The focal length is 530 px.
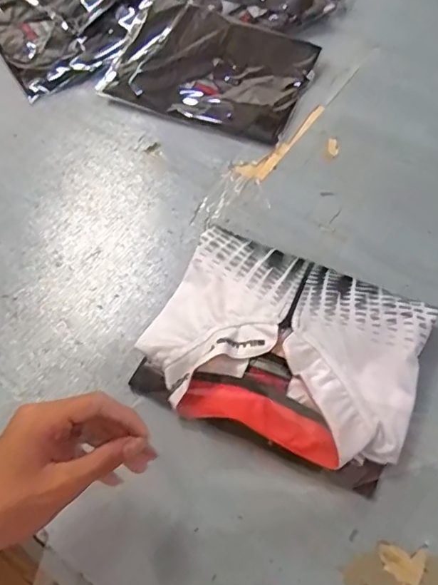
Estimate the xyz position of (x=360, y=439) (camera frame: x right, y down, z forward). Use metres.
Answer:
(0.111, 0.115, 0.413)

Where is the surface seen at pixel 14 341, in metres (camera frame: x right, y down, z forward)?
(-0.196, 0.047, 0.513)

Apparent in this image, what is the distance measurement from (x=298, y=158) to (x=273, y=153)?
29 millimetres

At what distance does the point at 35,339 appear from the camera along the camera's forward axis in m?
0.510

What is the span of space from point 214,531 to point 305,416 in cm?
11.3

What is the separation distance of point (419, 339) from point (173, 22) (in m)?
0.538

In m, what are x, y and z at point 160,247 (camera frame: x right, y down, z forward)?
(-0.062, -0.048, 0.560)

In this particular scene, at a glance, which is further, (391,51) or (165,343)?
(391,51)

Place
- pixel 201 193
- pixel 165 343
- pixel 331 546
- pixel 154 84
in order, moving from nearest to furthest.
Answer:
pixel 331 546 < pixel 165 343 < pixel 201 193 < pixel 154 84

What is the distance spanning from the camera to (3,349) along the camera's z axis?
509 mm

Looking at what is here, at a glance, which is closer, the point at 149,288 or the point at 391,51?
the point at 149,288

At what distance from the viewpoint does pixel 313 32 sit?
74.2 centimetres

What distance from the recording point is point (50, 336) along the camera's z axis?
511 millimetres

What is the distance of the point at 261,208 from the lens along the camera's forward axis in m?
0.581

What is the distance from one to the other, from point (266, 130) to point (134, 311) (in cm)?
28.2

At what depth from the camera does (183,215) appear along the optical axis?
0.580 metres

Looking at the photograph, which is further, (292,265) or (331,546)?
(292,265)

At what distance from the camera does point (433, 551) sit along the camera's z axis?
0.395m

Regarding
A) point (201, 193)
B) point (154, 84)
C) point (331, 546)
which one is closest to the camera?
point (331, 546)

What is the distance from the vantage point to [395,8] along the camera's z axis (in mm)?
784

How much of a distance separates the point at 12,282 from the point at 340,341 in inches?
13.01

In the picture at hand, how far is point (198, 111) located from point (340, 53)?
23.3 centimetres

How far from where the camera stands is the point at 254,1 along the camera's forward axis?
2.456 ft
